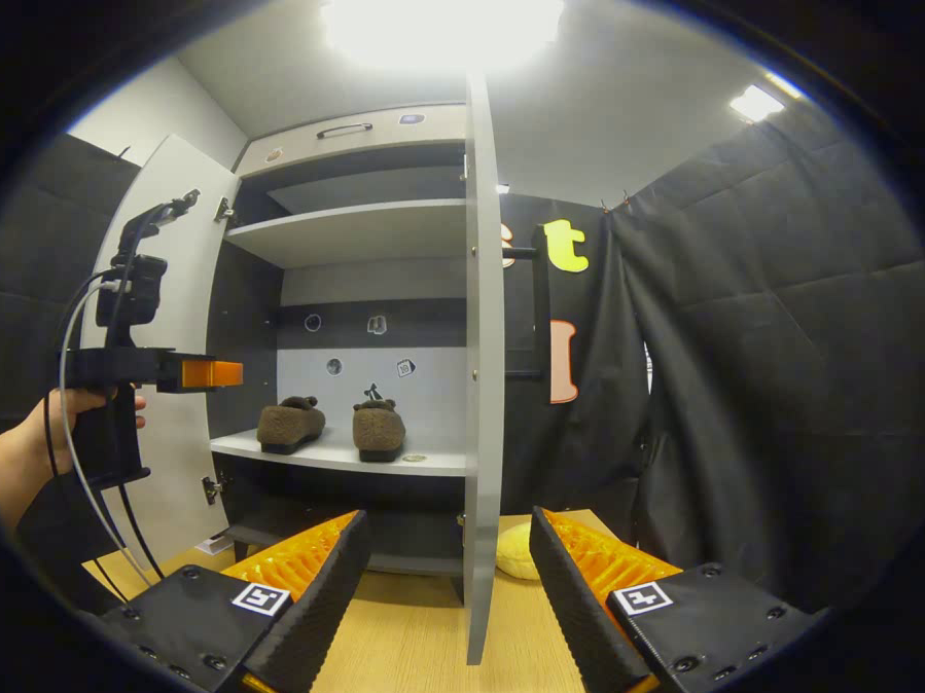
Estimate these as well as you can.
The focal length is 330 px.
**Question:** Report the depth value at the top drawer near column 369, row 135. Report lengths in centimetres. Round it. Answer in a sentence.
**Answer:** The camera sees the top drawer near column 369, row 135 at a depth of 46 cm.

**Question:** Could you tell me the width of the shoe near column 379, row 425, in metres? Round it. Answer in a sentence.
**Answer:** In reality, the shoe near column 379, row 425 is 0.08 m wide.

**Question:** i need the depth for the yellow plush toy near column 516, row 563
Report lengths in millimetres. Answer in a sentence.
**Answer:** The camera sees the yellow plush toy near column 516, row 563 at a depth of 527 mm.

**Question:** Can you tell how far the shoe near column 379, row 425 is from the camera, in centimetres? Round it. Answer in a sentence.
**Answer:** The z-distance from the camera to the shoe near column 379, row 425 is 47 cm.

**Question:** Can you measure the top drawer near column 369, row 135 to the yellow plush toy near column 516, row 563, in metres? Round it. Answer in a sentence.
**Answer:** The top drawer near column 369, row 135 and the yellow plush toy near column 516, row 563 sit about 0.98 m from each other.

